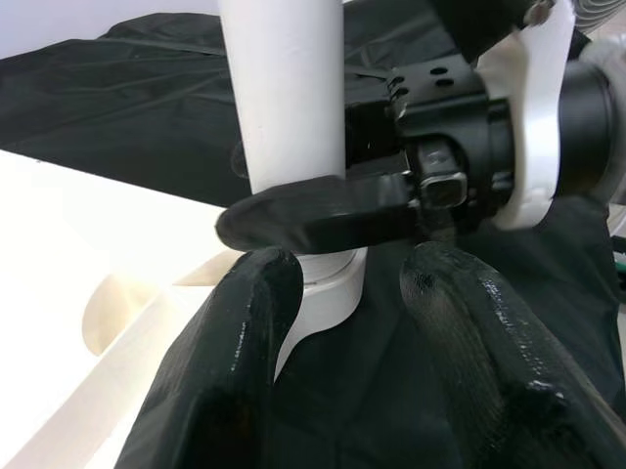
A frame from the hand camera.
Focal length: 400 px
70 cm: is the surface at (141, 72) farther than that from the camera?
No
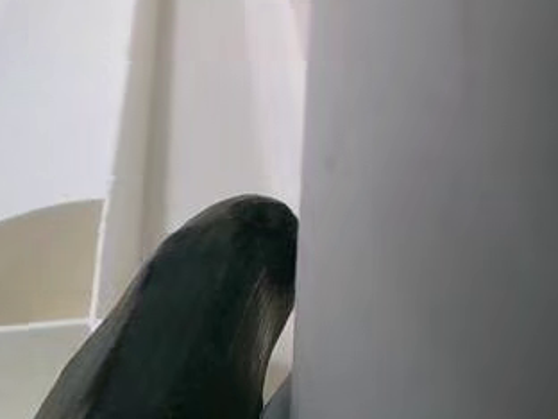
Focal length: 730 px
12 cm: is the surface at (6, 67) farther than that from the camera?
Yes
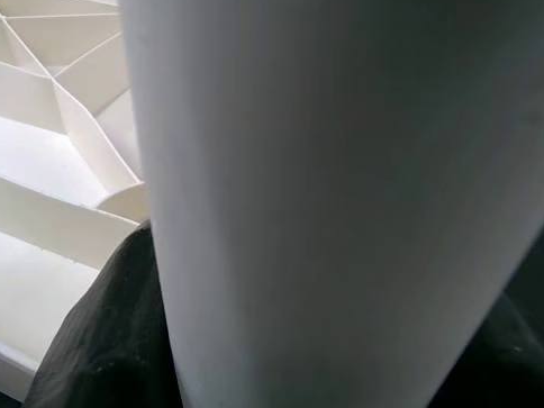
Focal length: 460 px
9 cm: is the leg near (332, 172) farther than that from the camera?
No
